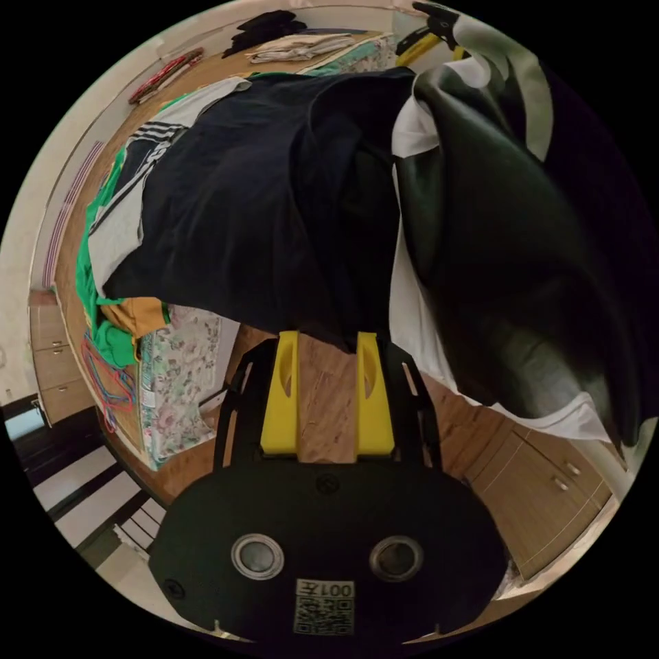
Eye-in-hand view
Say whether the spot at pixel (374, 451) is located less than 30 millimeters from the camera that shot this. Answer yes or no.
No

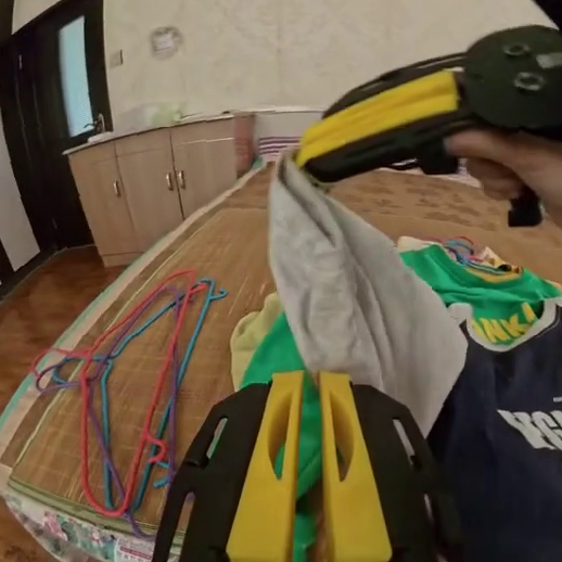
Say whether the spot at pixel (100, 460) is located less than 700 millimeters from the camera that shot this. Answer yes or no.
Yes

